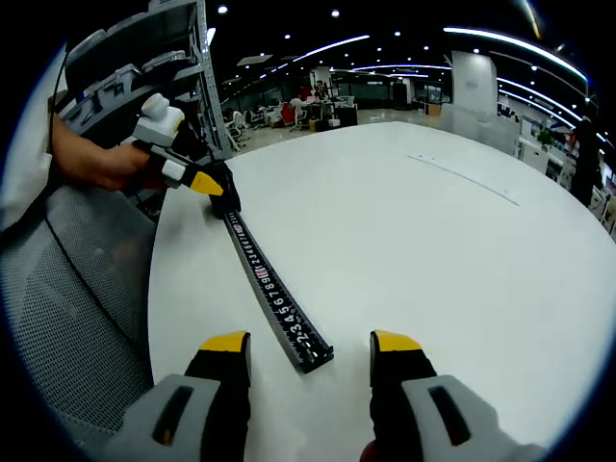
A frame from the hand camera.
Query: point 325,349 vs point 372,78, which is further away
Tell me briefly.
Result: My answer is point 372,78.
Query: point 319,217 vs point 233,161, which is further away
Tell me briefly.
Result: My answer is point 233,161.
Query: point 452,283 vs point 344,157, which is further away
Tell me briefly.
Result: My answer is point 344,157.
Query: From this vantage point, how far off is point 283,376? Give it in m. Tell me briefly.
Result: Maybe 0.122 meters.
